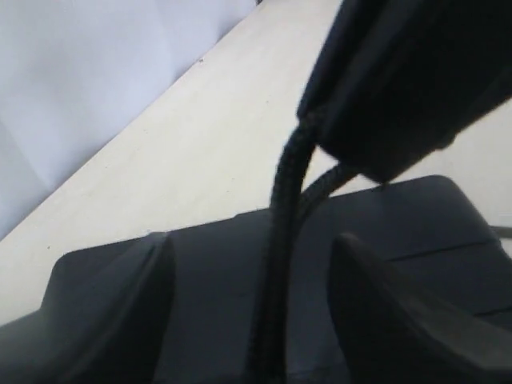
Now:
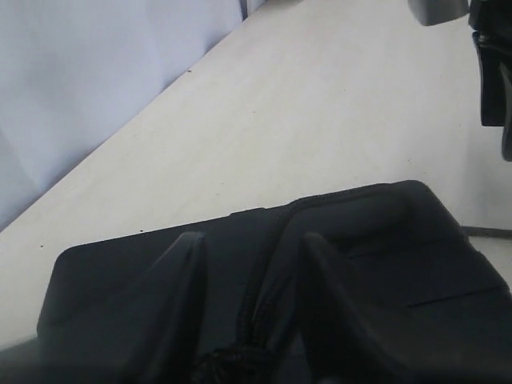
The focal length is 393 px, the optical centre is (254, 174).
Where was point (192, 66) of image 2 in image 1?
[204, 55]
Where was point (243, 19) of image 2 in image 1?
[257, 4]
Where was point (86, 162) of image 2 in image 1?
[95, 158]
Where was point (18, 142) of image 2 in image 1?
[23, 141]
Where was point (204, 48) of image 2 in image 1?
[216, 36]
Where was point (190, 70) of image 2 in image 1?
[201, 60]
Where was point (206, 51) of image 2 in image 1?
[218, 39]
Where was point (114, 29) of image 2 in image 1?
[120, 19]
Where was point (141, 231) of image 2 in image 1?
[148, 231]
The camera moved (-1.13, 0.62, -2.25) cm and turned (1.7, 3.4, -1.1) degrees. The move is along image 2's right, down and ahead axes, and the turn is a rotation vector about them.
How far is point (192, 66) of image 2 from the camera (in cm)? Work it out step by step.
Same point in image 1: (204, 55)
Lens distortion: small
With the camera's turn undone = (204, 55) rotated by (-1.7, -3.4, 1.1) degrees = (183, 65)
Parallax in x = 183 - 192 = -9 px, too small to triangulate
Depth ≈ 66.8 cm
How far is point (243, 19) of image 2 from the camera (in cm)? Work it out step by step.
Same point in image 1: (257, 4)
Lens distortion: small
With the camera's turn undone = (257, 4) rotated by (-1.7, -3.4, 1.1) degrees = (237, 17)
Parallax in x = 237 - 243 = -6 px, too small to triangulate
Depth ≈ 83.8 cm
